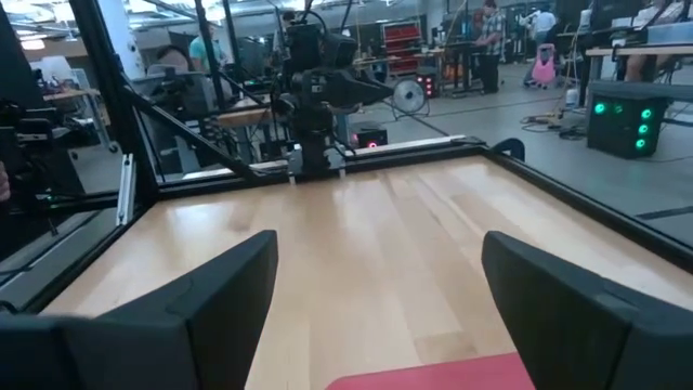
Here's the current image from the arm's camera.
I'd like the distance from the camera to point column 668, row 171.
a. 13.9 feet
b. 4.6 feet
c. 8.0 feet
c
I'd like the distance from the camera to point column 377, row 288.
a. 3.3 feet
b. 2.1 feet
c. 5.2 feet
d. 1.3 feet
d
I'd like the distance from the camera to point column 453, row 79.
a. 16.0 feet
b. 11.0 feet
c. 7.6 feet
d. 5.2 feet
a
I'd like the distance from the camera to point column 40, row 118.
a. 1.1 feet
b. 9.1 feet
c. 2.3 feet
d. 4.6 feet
c
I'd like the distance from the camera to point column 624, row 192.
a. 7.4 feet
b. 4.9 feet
a
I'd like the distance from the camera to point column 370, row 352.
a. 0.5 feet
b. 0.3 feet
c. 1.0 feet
c
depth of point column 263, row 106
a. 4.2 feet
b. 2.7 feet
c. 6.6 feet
c
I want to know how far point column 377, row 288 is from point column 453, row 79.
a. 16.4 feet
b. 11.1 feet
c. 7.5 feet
a
